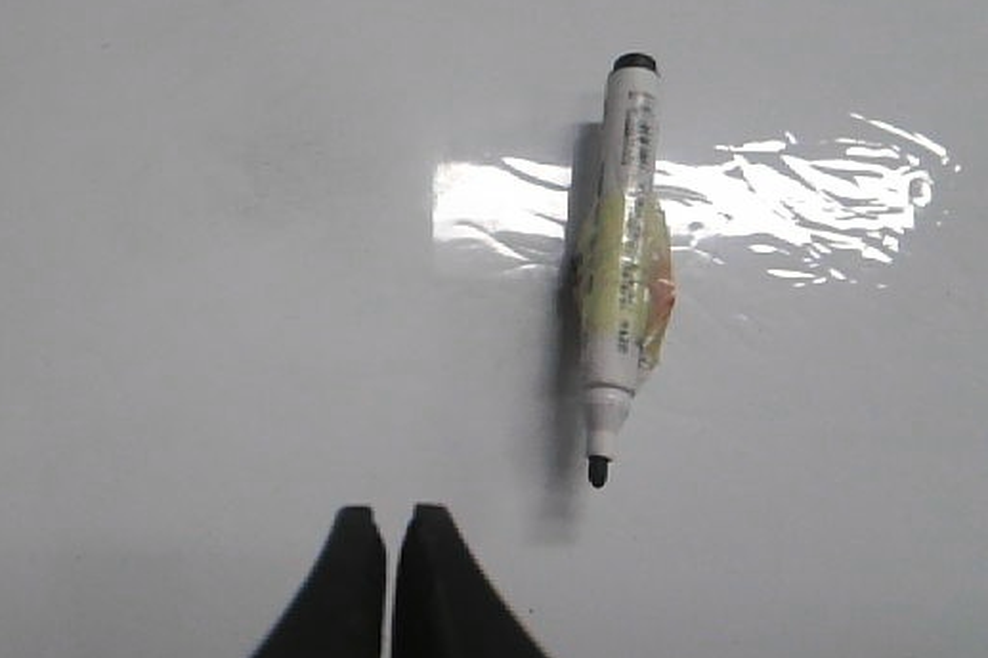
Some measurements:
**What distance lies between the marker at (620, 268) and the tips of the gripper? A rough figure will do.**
About 16 cm.

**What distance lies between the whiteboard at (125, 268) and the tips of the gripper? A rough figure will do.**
About 18 cm.

